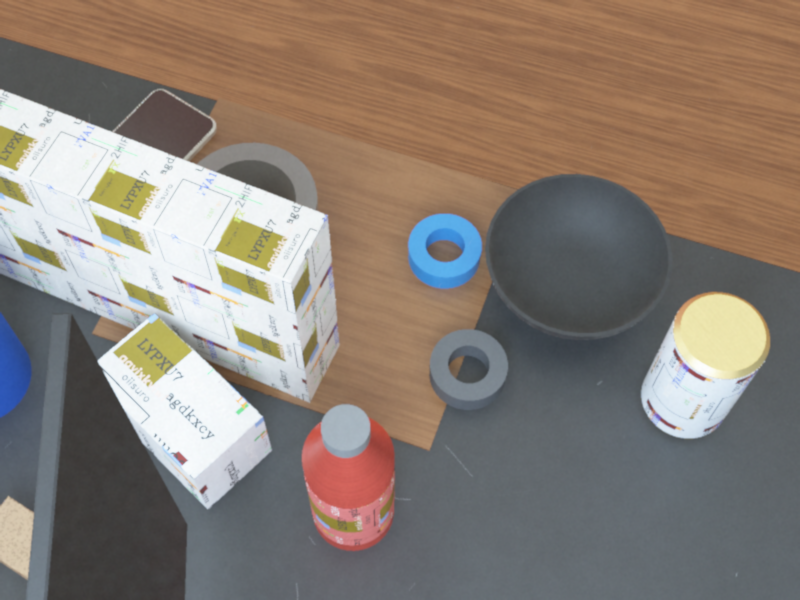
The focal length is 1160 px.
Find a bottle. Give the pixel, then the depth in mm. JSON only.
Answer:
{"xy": [350, 478], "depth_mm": 724}

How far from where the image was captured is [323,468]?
726 mm

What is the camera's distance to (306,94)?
6.453 feet

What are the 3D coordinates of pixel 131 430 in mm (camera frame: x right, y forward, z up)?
(-140, 605, -68)

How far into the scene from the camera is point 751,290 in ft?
3.093

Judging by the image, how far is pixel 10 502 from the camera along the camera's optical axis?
82.8cm

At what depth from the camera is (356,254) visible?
953 millimetres

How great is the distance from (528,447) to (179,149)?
38.9cm

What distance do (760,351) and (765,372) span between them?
135mm

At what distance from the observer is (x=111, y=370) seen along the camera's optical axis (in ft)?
2.711

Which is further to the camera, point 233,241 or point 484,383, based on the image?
point 484,383

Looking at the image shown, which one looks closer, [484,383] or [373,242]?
[484,383]

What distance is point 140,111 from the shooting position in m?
1.007

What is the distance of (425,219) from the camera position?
3.106 ft

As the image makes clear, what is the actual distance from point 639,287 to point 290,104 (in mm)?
1147

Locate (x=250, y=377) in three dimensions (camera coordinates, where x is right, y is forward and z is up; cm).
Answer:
(-11.6, 90.1, -6.0)

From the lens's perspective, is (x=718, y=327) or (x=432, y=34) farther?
(x=432, y=34)

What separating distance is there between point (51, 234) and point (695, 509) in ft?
1.669
